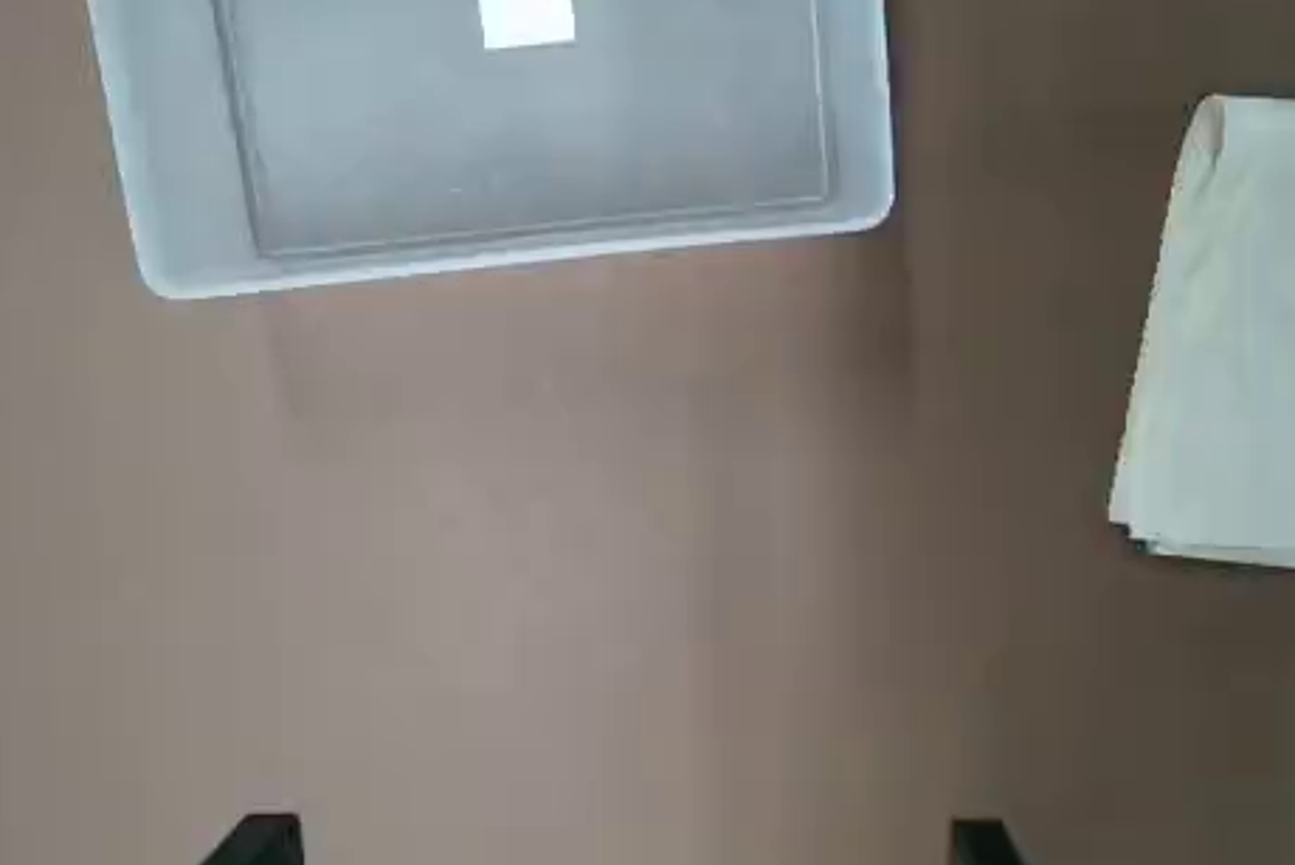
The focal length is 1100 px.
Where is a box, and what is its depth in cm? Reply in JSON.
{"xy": [502, 32], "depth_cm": 54.3}
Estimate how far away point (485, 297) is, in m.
0.565
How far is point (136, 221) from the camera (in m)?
0.468
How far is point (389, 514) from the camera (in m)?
0.589
